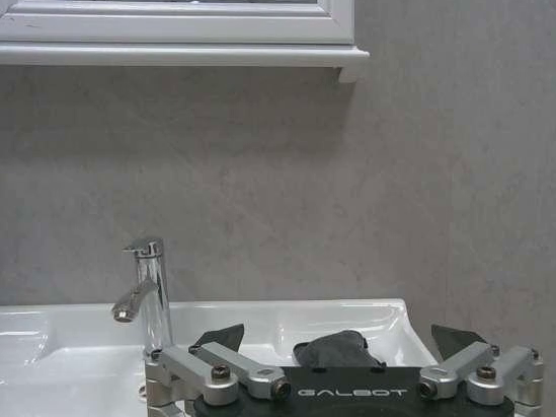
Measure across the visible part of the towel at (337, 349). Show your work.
Real size ~ 10.9 cm
Endpoints: (294, 349), (368, 349)
Size in the image = 368 - 294 = 74 px
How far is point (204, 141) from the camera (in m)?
0.606
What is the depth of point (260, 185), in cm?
61.9
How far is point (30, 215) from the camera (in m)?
0.620
